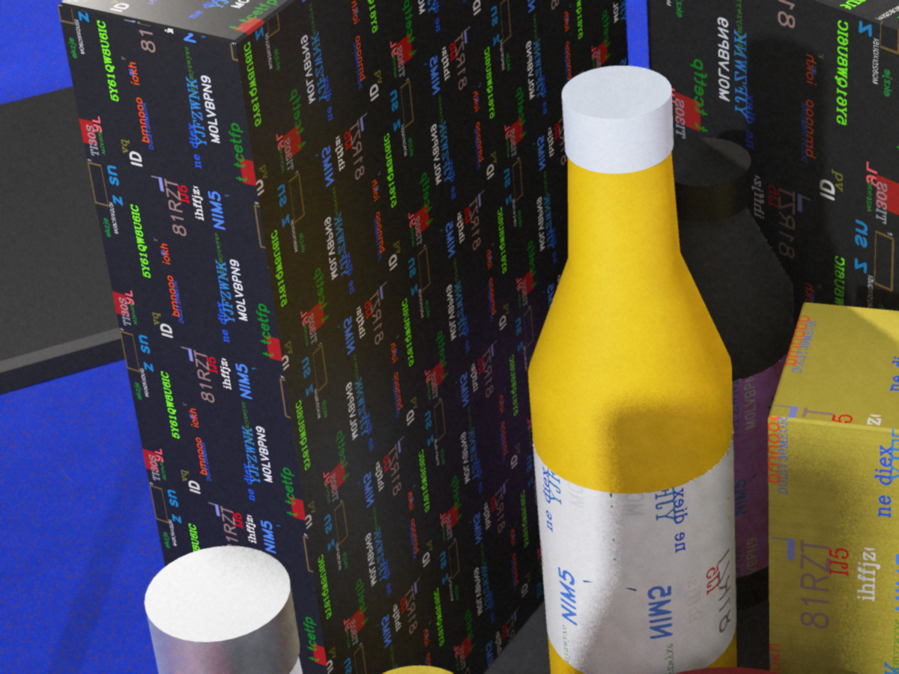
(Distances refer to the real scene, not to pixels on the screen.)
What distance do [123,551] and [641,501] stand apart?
1.707m

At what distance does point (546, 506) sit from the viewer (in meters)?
0.717

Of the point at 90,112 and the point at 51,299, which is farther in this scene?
the point at 51,299

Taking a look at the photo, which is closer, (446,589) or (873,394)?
(873,394)

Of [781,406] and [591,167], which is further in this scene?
[781,406]

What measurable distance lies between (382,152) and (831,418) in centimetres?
15.1

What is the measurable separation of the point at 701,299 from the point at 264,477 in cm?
13.6

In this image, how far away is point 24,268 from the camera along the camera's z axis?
6.319 ft

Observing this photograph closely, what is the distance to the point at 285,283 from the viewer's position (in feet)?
2.091

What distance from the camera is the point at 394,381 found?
2.302 ft

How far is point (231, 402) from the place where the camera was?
2.185 ft

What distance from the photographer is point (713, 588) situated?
2.377 feet

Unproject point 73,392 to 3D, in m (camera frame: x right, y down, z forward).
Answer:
(-0.407, 0.060, 2.584)

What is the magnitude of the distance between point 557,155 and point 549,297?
0.161 feet

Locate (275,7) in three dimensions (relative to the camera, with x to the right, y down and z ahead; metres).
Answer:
(-0.044, -0.084, 0.605)

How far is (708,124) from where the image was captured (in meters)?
0.797

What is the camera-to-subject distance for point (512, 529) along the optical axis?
0.796 metres
